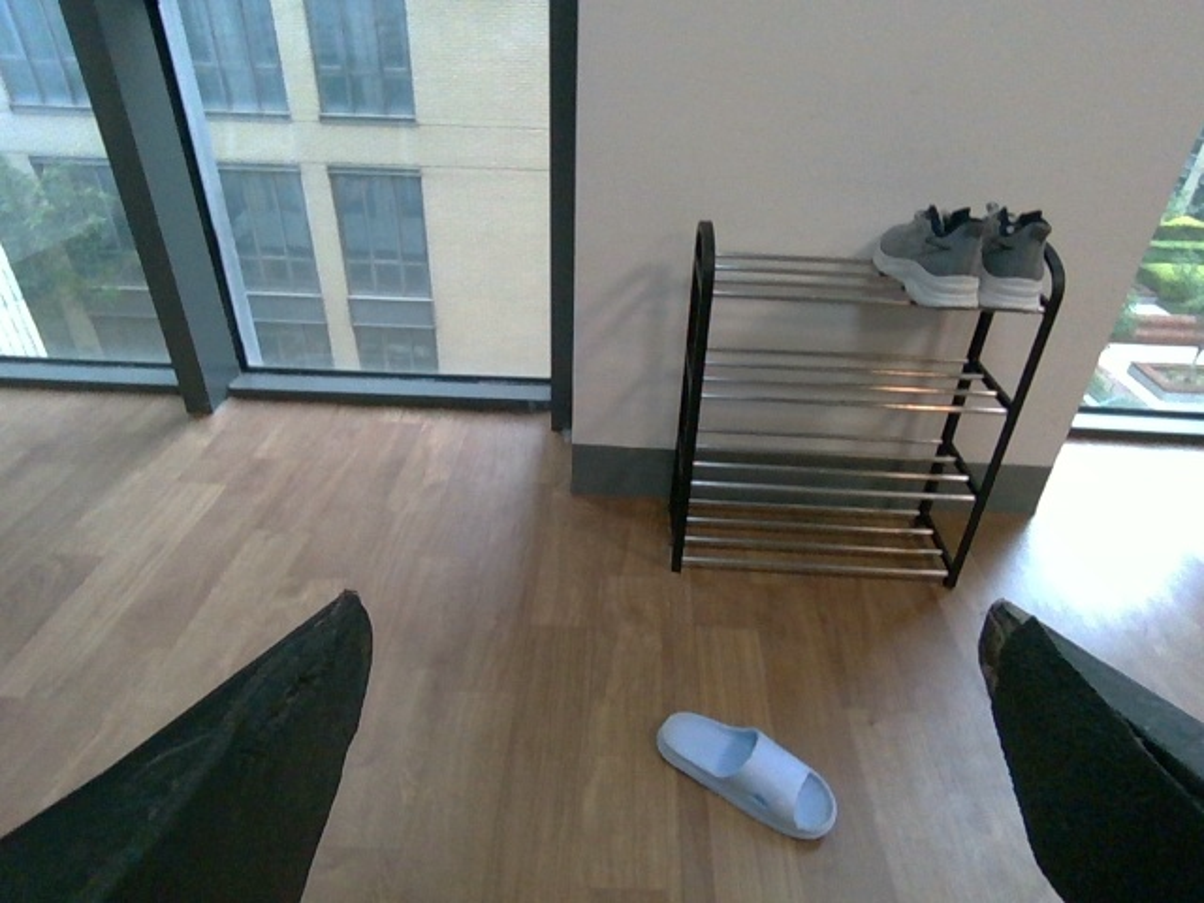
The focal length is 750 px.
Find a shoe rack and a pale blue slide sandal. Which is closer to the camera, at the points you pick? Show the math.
Shoe rack: pixel (888, 518), depth ≈ 121.6 cm
Pale blue slide sandal: pixel (738, 762), depth ≈ 78.3 cm
Depths: 78.3 < 121.6
Closer to the camera: pale blue slide sandal
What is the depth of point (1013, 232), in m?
0.801
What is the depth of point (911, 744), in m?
0.861
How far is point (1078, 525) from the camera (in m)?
1.215
